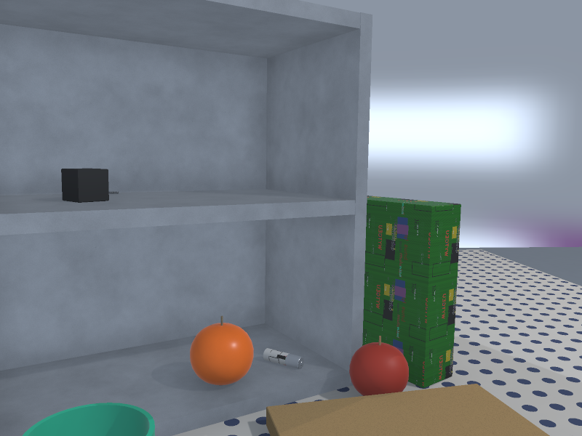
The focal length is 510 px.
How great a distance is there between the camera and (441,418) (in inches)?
19.04

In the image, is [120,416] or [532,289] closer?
[120,416]

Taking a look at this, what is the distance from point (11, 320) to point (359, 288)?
0.400 metres

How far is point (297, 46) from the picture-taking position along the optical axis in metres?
0.641

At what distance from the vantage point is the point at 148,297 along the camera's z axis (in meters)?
0.670

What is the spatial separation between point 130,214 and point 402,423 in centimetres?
31.1

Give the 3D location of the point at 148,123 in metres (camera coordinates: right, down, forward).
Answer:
(-0.179, -0.119, 0.646)

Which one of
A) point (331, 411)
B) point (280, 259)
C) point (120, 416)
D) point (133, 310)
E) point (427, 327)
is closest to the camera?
point (120, 416)

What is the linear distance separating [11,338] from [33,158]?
0.684ft

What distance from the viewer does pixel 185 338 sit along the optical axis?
0.698 m

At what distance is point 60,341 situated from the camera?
618 mm

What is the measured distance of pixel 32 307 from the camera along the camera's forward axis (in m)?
0.598

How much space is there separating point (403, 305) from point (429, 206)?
125 mm

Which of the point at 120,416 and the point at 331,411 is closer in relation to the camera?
the point at 120,416

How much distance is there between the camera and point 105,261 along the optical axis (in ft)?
2.086

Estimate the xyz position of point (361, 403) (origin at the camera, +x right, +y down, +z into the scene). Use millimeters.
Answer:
(71, 185, 512)

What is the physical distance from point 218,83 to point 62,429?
48.9 cm

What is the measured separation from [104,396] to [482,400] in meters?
0.387

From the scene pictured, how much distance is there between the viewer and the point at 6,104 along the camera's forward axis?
562 mm

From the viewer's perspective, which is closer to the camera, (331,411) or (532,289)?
(331,411)

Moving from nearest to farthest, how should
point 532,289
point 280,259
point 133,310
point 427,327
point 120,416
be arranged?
point 120,416, point 427,327, point 133,310, point 280,259, point 532,289

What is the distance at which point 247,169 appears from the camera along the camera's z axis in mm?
726

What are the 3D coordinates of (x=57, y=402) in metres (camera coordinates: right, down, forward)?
(-0.234, 0.185, 0.514)
